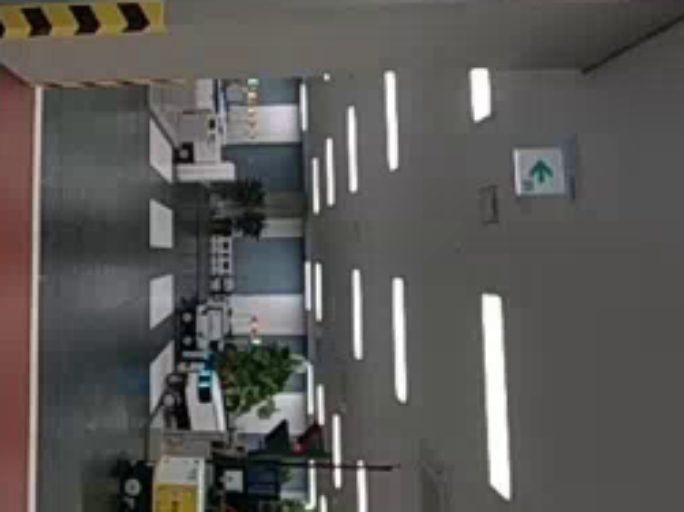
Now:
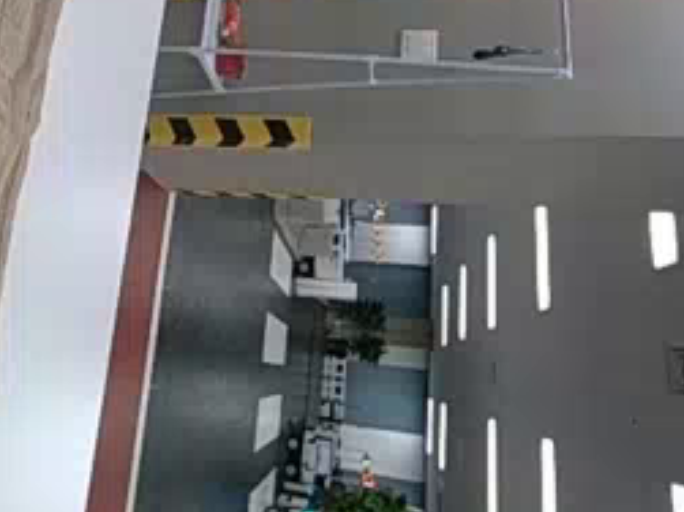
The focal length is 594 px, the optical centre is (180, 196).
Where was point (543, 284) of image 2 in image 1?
[393, 147]
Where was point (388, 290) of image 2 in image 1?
[265, 168]
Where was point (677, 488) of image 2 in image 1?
[486, 297]
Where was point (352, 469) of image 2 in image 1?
[243, 332]
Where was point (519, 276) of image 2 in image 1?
[373, 142]
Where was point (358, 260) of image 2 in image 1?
[235, 142]
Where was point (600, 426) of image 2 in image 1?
[436, 260]
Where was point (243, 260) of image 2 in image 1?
[122, 150]
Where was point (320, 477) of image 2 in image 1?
[214, 343]
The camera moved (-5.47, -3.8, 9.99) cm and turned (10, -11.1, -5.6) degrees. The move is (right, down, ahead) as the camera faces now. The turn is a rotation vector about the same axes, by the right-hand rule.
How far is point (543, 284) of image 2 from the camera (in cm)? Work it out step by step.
In image 1: (393, 147)
Lens distortion: small
With the camera's turn undone = (393, 147) rotated by (-10, 11.1, 5.6) degrees = (535, 281)
Parallax in x = 535 − 543 = -8 px, too small to triangulate
Depth ≈ 568.3 cm
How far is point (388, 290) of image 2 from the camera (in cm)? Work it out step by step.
In image 1: (265, 168)
Lens distortion: small
With the camera's turn undone = (265, 168) rotated by (-10, 11.1, 5.6) degrees = (386, 288)
Parallax in x = 386 − 388 = -2 px, too small to triangulate
Depth ≈ 1324.2 cm
